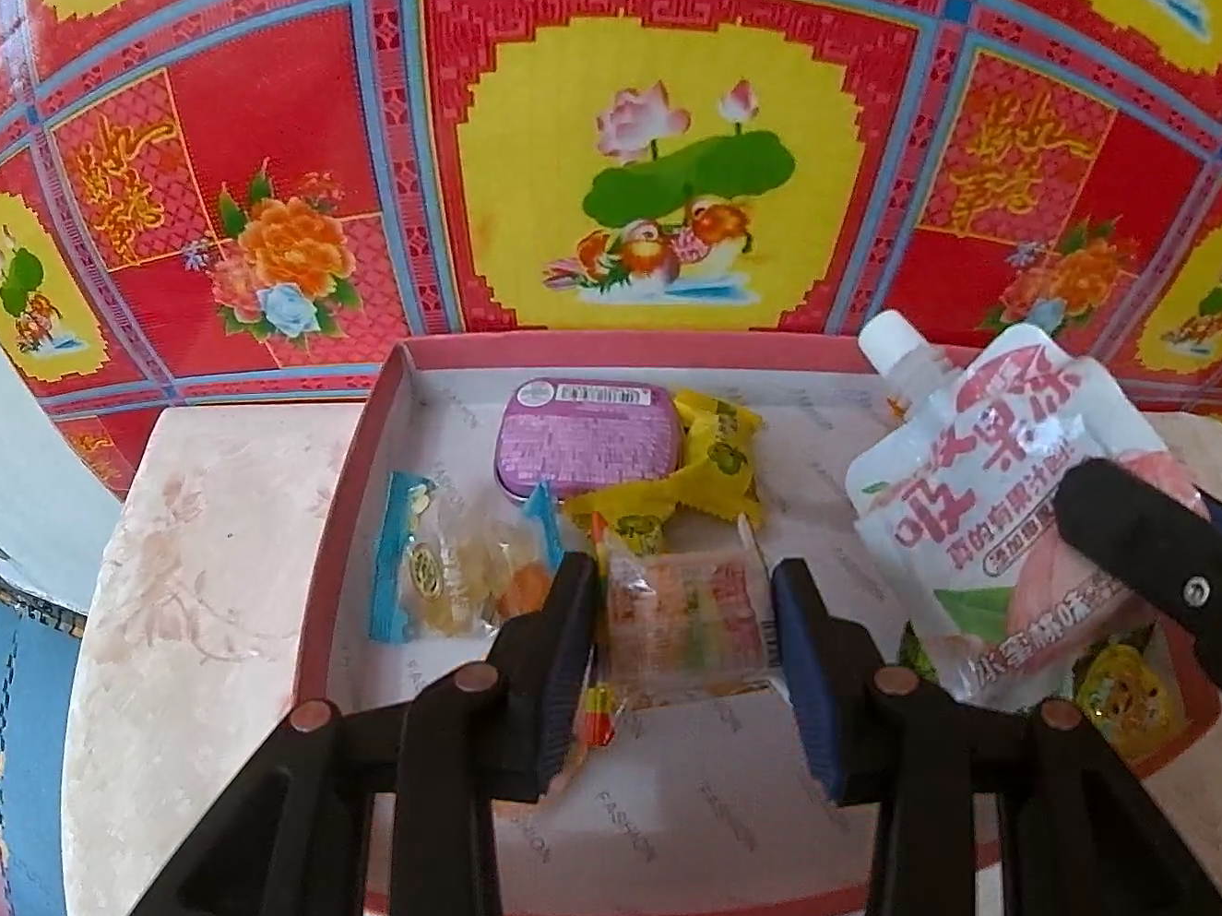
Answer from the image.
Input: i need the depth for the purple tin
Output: The camera sees the purple tin at a depth of 0.175 m.
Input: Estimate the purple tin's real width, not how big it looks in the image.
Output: The estimated width of the purple tin is 0.058 m.
